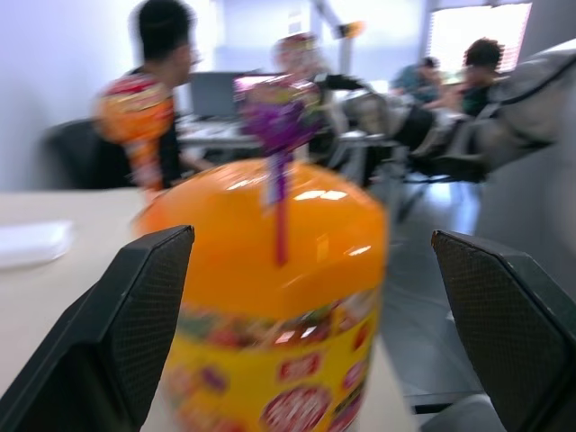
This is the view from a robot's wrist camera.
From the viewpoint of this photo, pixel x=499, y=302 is 2.8 in away.
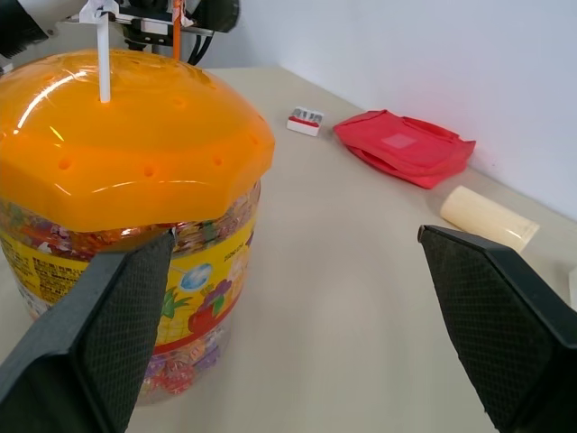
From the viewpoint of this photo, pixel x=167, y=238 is 3.8 in away.
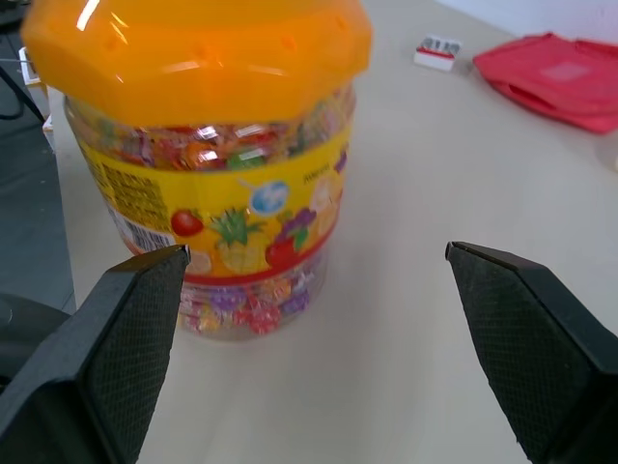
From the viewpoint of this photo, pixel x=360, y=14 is 6.1 in away.
